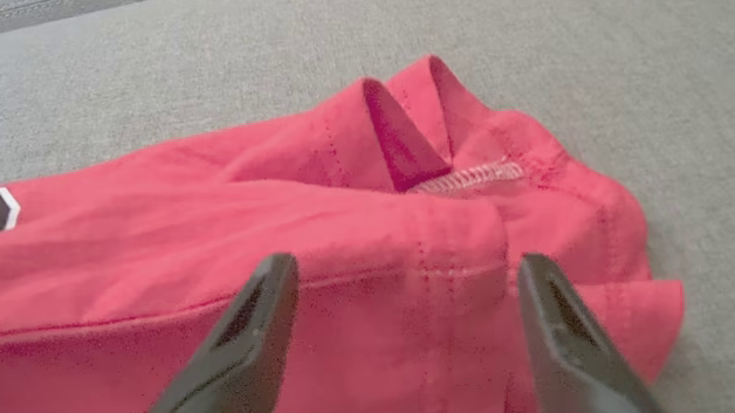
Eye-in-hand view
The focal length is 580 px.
**Which is further off, the spot at pixel (67, 291) or the spot at pixel (77, 164)?**
spot at pixel (77, 164)

**The spot at pixel (267, 73) is how far from the camera, in centimeters?**
26.2

**Judging by depth only, is the spot at pixel (565, 195) nearer to the viewer than the spot at pixel (9, 9)?**
yes

